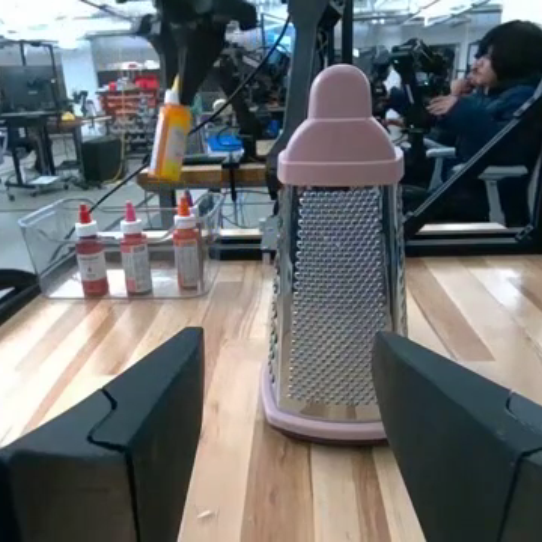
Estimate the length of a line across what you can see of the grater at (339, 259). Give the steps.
Real size ≈ 25.1 cm
Endpoints: (327, 438), (353, 67)
Size in the image = sqrt((353 - 327)^2 + (438 - 67)^2) = 372 px
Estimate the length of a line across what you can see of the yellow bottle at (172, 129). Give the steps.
Real size ≈ 8.6 cm
Endpoints: (163, 178), (179, 100)
Size in the image = sqrt((179 - 163)^2 + (178 - 100)^2) = 80 px
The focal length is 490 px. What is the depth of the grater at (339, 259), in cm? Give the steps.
Distance = focal length * real size / size in the image = 490 * 25.1 / 372 = 33.1 cm
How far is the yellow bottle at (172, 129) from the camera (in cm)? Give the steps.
Distance = focal length * real size / size in the image = 490 * 8.6 / 80 = 52.7 cm
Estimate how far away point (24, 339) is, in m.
0.55
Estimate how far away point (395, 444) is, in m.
0.09
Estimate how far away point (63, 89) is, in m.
4.29
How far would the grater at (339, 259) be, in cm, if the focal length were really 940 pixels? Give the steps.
Distance = focal length * real size / size in the image = 940 * 25.1 / 372 = 63.4 cm
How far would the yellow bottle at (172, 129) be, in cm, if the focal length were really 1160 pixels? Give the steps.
Distance = focal length * real size / size in the image = 1160 * 8.6 / 80 = 124.7 cm
